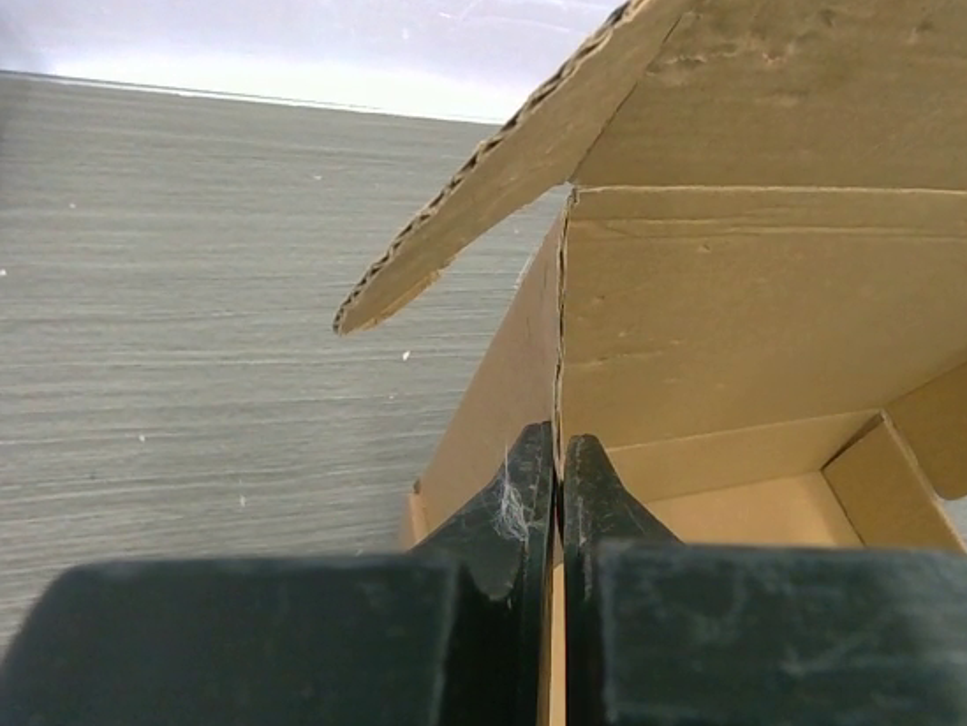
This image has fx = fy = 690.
### Is the cardboard at (823, 289) found on the right side of the jaws from the camera's view? Yes or no?
Yes.

### How far ahead, along the approach direction, is the cardboard at (823, 289) from the gripper fingers, in centimeters? Digits only.
6.5

